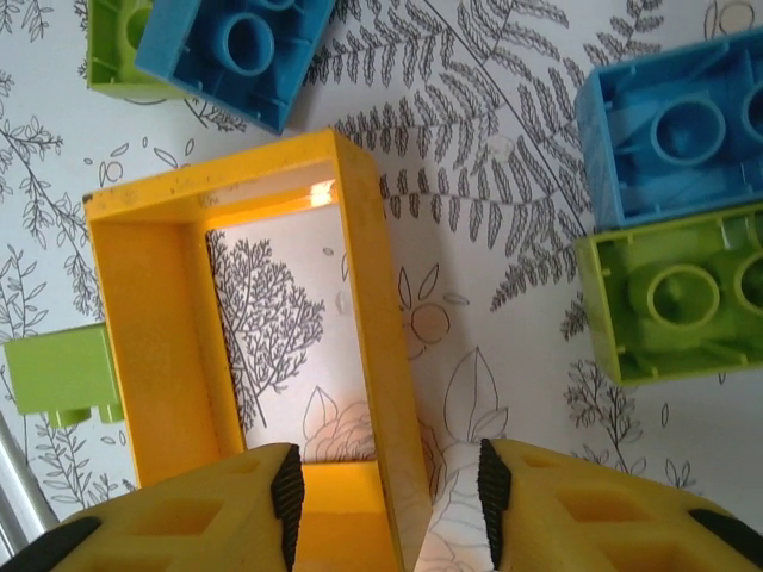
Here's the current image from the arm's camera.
Along the approach direction, how far is the green brick at (x=60, y=375) past the fingertips? 2.3 cm.
In image terms, is the green brick at (x=60, y=375) left of the end effector? Yep.
